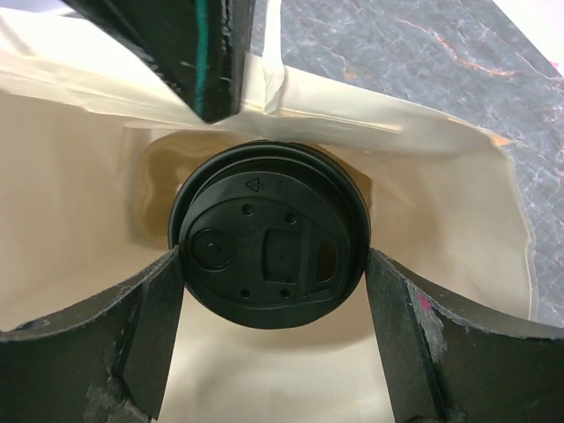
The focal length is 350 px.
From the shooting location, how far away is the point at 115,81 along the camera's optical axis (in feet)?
0.357

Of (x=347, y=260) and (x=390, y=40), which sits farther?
(x=390, y=40)

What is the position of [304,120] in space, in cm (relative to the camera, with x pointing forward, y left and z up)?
(10.7, -0.7, 2.9)

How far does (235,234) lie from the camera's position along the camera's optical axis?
0.141m

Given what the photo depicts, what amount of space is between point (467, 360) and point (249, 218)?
0.293 ft

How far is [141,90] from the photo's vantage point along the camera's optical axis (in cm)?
11.0

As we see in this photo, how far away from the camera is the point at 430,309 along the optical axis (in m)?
0.087

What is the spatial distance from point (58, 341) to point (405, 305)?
0.089 metres

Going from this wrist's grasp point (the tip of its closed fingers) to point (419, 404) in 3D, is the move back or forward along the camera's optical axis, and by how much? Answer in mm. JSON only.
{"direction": "back", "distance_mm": 54}

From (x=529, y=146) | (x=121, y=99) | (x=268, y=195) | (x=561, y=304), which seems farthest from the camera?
(x=529, y=146)

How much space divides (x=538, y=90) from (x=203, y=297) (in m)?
0.519

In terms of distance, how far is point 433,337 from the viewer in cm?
8.6

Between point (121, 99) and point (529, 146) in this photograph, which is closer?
point (121, 99)

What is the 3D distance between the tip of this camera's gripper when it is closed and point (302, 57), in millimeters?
392

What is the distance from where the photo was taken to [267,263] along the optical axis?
5.69 inches

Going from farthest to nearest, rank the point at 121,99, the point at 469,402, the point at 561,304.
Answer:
the point at 561,304 → the point at 121,99 → the point at 469,402

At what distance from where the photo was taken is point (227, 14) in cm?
7.7

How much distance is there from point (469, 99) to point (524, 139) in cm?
8.3

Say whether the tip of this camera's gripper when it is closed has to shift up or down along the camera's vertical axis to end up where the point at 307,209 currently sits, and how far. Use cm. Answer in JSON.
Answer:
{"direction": "up", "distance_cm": 2.2}

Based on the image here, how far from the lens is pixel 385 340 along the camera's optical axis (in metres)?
0.124

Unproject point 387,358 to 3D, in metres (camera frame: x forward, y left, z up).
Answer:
(0.122, -0.038, -0.052)

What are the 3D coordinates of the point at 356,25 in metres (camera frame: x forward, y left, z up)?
(0.489, -0.109, 0.268)

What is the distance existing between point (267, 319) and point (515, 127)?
436 mm

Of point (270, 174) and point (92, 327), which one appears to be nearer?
point (92, 327)

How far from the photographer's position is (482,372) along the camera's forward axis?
65 mm

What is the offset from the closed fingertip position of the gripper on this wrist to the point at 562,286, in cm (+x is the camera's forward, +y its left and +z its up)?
(20.5, -29.5, -5.7)

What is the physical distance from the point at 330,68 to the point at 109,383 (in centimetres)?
45.6
